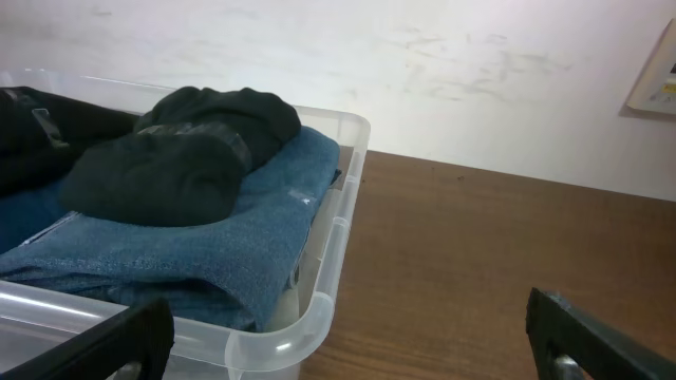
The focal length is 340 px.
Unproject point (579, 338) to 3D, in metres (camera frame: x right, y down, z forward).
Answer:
(0.053, 0.032, 0.073)

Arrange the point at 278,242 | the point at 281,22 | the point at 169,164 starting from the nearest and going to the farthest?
the point at 278,242, the point at 169,164, the point at 281,22

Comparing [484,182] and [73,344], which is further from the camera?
[484,182]

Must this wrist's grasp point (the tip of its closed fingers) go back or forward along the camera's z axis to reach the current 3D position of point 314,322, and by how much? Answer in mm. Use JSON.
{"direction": "forward", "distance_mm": 43}

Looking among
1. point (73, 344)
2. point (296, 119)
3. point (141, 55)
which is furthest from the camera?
point (141, 55)

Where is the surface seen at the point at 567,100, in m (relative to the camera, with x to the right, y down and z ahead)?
(0.357, -0.135, 0.522)

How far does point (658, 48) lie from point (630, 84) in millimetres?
52

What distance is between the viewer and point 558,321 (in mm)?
81

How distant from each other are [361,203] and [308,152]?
0.625 ft

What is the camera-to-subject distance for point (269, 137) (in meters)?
0.27

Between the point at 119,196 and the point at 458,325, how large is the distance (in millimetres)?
284

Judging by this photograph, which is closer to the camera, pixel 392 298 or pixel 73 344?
pixel 73 344

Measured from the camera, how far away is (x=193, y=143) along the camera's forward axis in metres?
0.22

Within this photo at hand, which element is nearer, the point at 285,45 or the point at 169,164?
the point at 169,164

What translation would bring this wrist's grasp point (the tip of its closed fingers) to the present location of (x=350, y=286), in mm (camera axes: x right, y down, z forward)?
(15, 60, 238)

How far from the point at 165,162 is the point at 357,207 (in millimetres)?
278

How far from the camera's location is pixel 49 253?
0.18 meters

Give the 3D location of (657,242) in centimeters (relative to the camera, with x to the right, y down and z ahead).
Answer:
(42.8, 7.1, 45.1)

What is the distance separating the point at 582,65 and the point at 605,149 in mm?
145

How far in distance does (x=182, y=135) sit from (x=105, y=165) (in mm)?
51

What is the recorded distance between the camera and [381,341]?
11.07 inches

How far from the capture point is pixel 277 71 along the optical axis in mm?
590

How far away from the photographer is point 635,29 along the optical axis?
0.46m

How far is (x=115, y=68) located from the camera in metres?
0.64

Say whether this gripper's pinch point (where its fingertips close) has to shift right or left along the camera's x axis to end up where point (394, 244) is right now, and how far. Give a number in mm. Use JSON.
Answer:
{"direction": "right", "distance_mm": 68}

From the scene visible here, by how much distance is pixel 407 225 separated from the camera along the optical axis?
42.9cm

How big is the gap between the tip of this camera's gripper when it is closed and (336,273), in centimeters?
6.7
